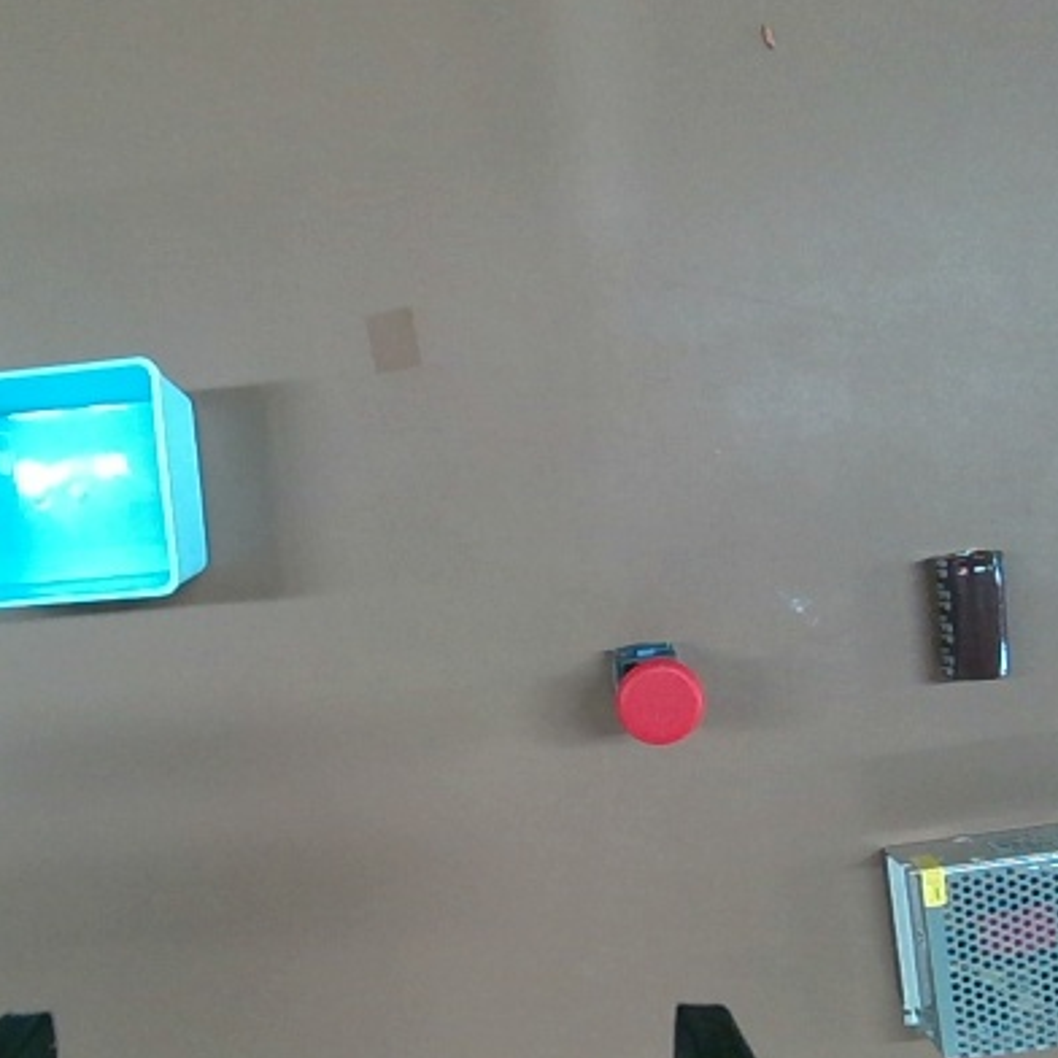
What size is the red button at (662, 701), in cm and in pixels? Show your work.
Real size ≈ 3.8 cm
Edge pixels: (616, 701), (703, 701)
Size in pixels = 703 − 616 = 87 px
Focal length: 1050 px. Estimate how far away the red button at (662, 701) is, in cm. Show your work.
Distance from the camera = focal length × real size / size in pixels = 1050 × 3.8 / 87 = 45.9 cm
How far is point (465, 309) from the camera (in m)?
0.526
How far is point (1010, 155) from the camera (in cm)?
49.8
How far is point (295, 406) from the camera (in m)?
0.539
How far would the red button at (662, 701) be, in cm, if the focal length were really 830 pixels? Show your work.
Distance from the camera = focal length × real size / size in pixels = 830 × 3.8 / 87 = 36.3 cm
